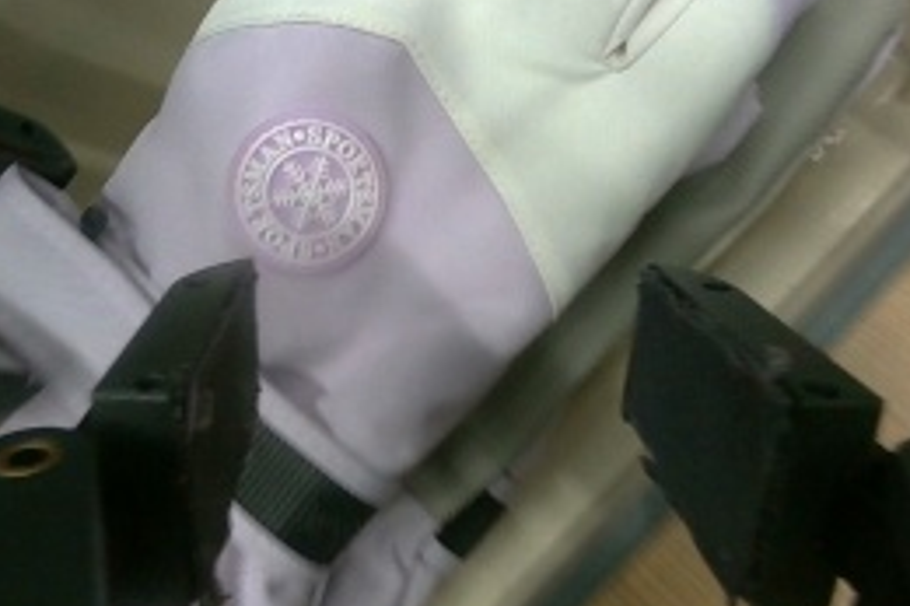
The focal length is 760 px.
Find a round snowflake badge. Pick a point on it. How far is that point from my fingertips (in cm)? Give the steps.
Where the fingertips would meet: at (429, 331), depth ≈ 11.2 cm
Round snowflake badge: at (309, 194), depth ≈ 14.4 cm
Forward = object depth - fingertip depth = 14.4 - 11.2 = 3.2 cm
Right of the fingertips ≈ -2.0 cm
Down from the fingertips ≈ -2.4 cm
Distance = √(forward² + right² + down²) = √(3.2² + (-2.0)² + (-2.4)²) = 4.5 cm
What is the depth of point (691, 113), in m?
0.137
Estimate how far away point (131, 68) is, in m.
0.223
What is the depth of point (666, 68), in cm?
13.8
